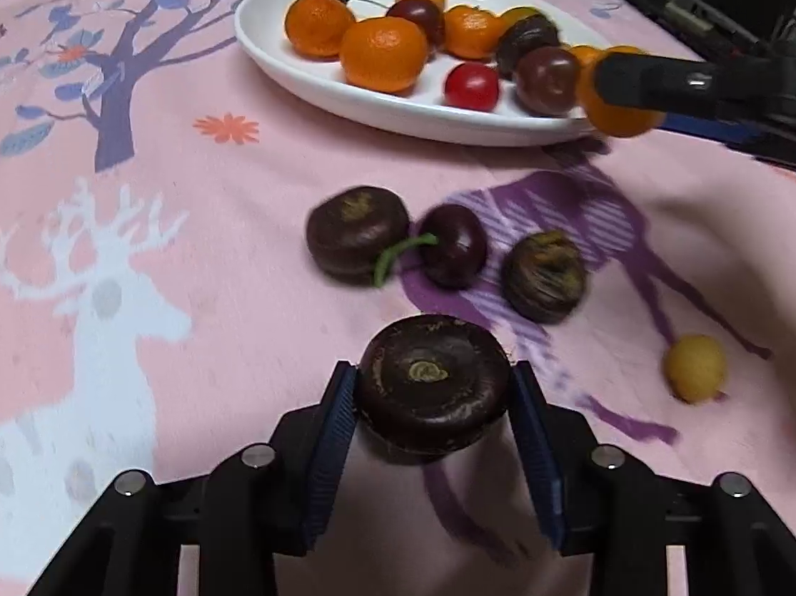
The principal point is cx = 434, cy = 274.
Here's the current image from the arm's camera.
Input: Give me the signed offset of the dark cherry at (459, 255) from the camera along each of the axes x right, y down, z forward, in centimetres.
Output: (0.9, -0.4, 14.3)
